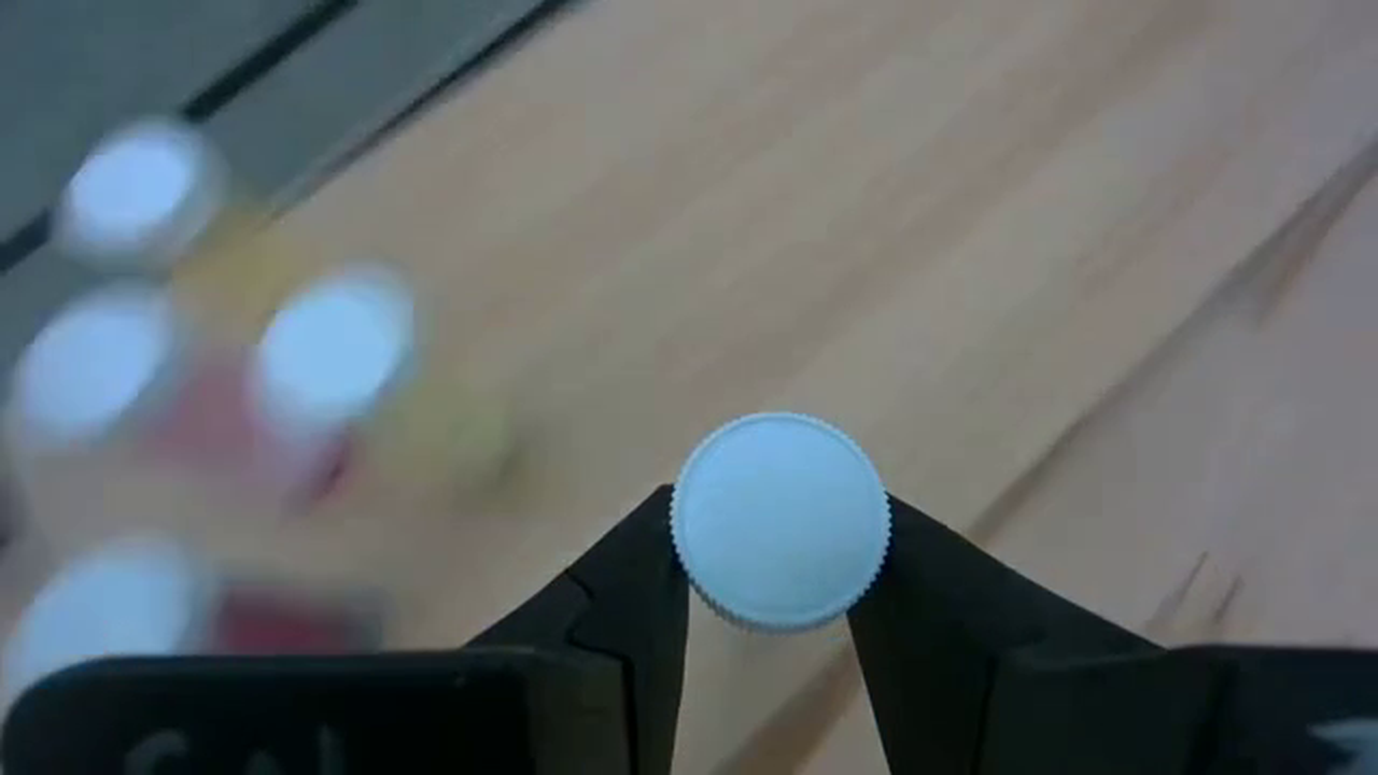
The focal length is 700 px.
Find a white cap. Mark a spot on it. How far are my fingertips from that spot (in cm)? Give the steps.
Where the fingertips would meet: at (760, 516), depth ≈ 11.0 cm
White cap: at (778, 504), depth ≈ 8.3 cm
Forward = object depth − fingertip depth = 8.3 − 11.0 = -2.7 cm
Right of the fingertips ≈ 0.0 cm
Down from the fingertips ≈ -0.6 cm
Distance = √(forward² + right² + down²) = √((-2.7)² + 0.0² + (-0.6)²) = 2.8 cm
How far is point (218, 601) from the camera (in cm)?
10.7
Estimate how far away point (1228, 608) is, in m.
0.183
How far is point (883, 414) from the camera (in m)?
0.166
